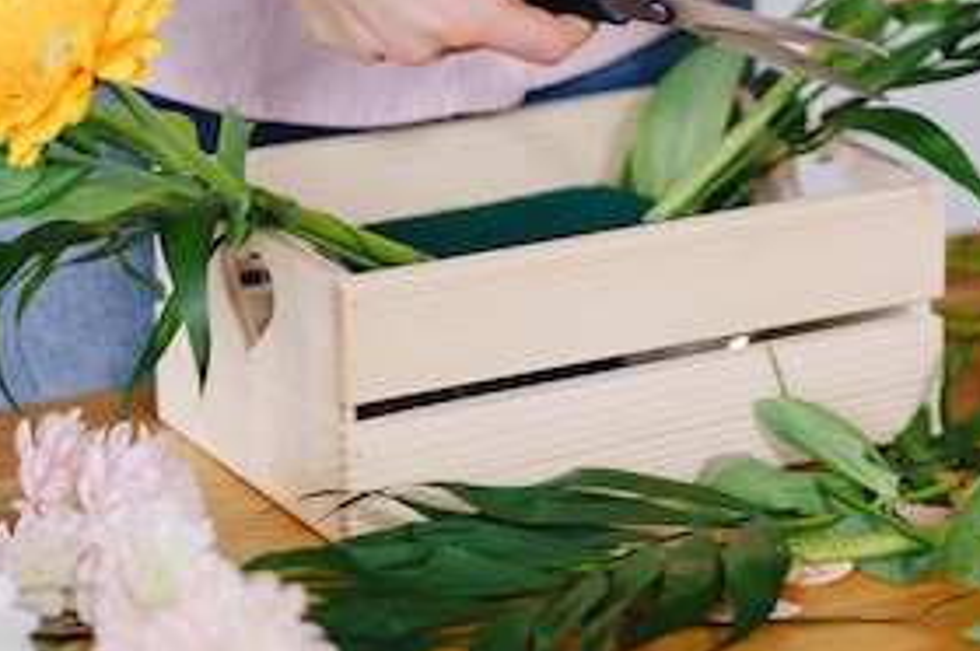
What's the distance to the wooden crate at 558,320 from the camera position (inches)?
Approximately 59.5 in.
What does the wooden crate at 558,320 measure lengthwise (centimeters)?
Estimated 27.8 cm.
